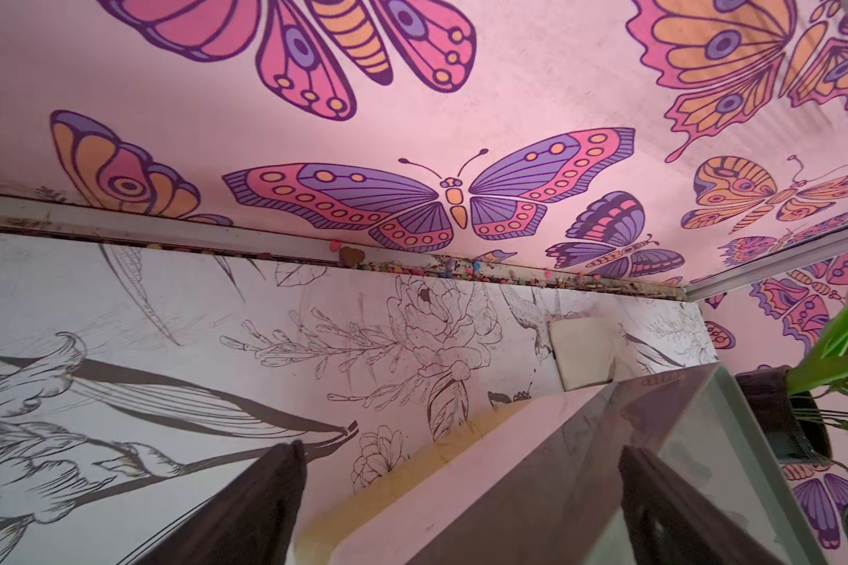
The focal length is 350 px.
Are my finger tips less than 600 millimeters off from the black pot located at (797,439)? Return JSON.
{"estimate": true}

